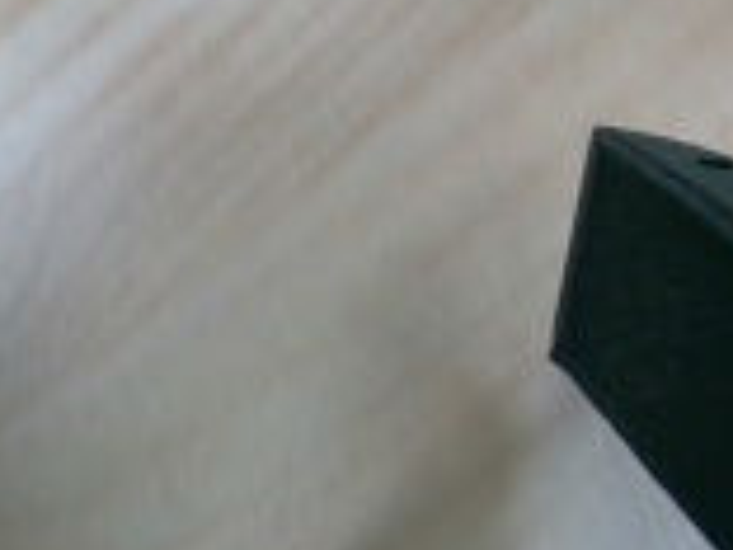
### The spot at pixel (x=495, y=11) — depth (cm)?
13.8 cm.

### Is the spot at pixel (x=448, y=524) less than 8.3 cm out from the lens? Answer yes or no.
No.

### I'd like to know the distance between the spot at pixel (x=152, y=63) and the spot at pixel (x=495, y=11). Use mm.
45 mm.

